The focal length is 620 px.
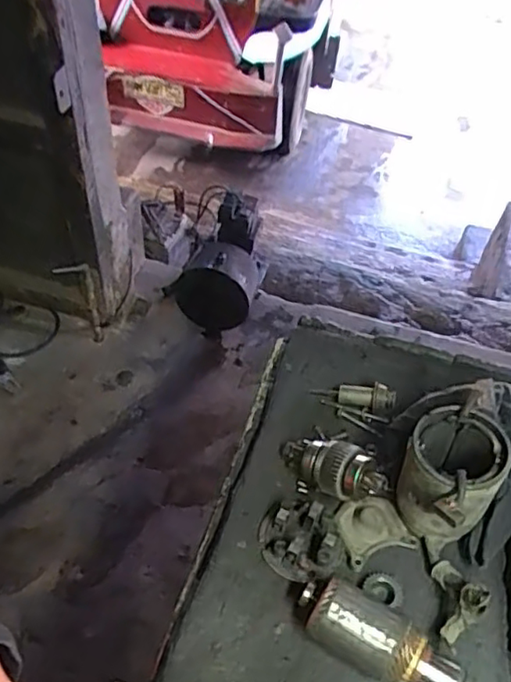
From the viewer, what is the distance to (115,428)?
1649mm

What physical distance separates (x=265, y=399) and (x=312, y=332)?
10.5cm

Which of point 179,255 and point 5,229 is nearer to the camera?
point 5,229

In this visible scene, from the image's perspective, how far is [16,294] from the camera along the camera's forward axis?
1850 millimetres

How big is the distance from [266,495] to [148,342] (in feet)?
4.199

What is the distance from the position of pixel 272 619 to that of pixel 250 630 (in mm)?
22

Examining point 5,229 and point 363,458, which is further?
point 5,229

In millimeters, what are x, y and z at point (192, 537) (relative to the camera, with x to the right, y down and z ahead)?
(-148, 464, 1444)

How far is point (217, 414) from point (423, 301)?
112.3cm

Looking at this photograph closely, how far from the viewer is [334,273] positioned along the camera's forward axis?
2.459 metres

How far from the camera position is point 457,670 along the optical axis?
1.556ft

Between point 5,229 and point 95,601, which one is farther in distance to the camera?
point 5,229

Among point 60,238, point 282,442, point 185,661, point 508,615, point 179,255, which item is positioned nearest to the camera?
point 185,661

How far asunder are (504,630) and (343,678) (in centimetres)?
15.1

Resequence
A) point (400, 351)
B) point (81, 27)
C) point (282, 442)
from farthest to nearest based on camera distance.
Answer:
point (81, 27), point (400, 351), point (282, 442)

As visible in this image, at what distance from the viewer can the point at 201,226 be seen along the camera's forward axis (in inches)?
97.96

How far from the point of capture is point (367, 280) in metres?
2.474

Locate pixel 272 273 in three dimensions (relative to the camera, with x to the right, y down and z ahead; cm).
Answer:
(6.7, -26.7, 250.7)

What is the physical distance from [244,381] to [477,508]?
128.4 centimetres

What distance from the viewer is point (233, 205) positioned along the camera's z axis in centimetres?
177.8

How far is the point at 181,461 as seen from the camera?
1.587 metres

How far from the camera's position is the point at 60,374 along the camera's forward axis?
1734mm

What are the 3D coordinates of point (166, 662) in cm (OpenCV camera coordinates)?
(-7.3, 26.5, 50.0)
